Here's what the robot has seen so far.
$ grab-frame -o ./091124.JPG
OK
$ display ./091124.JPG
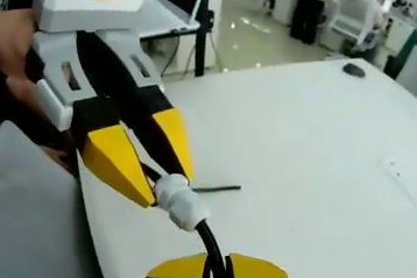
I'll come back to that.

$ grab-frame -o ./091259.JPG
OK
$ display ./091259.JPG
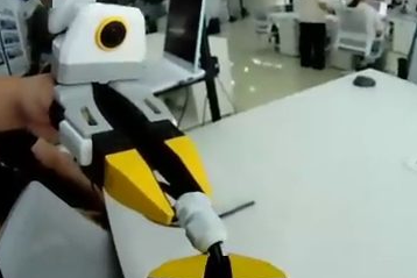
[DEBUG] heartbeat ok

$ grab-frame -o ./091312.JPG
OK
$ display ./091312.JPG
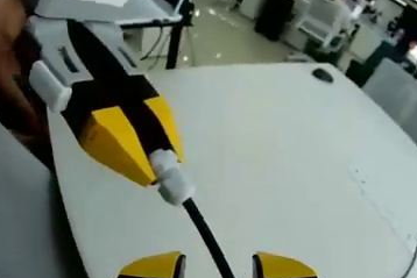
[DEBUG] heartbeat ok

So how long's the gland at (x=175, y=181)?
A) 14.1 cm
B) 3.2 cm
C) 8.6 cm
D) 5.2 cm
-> B
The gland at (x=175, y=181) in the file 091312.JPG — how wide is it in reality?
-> 1.7 cm
